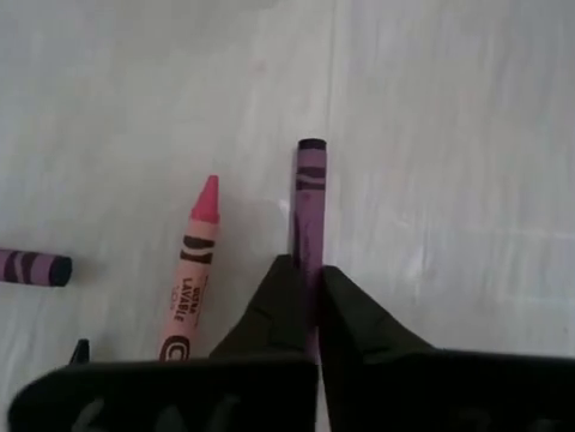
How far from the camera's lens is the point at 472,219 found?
0.120 m

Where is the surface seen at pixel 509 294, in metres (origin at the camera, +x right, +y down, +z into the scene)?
(0.067, 0.024, 0.120)

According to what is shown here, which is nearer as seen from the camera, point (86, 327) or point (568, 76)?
point (86, 327)

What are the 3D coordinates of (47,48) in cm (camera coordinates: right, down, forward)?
(-6.5, -4.5, 10.0)

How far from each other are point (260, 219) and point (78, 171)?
0.164ft

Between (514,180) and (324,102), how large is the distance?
6.4 cm

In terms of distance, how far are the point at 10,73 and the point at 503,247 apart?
14.9 cm

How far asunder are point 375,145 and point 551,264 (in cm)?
6.7

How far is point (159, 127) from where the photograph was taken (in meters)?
0.105

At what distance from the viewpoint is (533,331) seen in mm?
120

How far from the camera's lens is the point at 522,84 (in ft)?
0.412

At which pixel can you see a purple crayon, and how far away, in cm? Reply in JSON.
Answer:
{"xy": [310, 197], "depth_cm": 10.6}

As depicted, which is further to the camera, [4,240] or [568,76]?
[568,76]

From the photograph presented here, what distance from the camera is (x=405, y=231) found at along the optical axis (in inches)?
4.54

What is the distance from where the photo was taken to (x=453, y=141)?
0.396ft

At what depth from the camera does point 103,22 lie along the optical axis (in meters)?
0.104

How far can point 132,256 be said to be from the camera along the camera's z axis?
0.328ft

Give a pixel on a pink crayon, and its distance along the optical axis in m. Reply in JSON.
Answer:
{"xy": [191, 270], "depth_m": 0.097}
